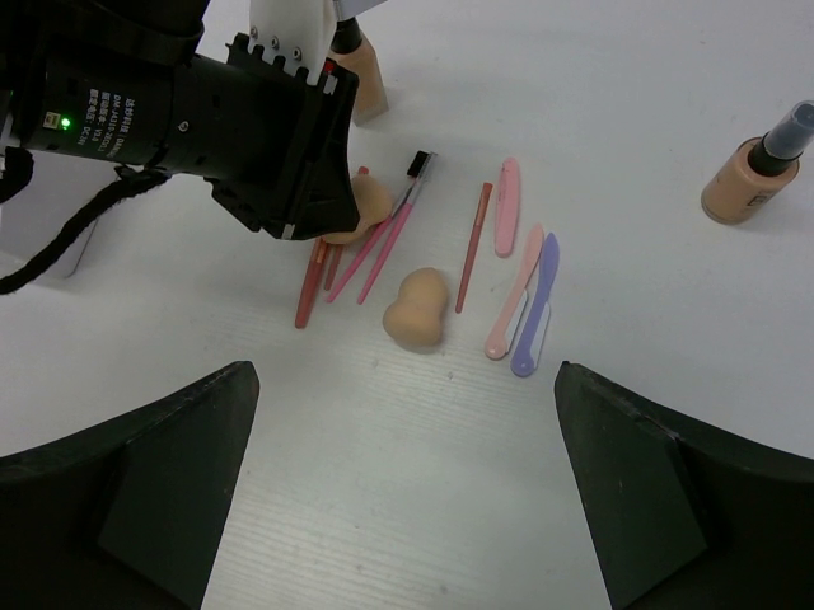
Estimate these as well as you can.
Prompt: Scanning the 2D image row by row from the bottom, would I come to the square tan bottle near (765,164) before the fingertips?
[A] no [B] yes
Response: [A]

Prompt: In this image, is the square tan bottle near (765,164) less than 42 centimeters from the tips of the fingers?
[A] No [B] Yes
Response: [B]

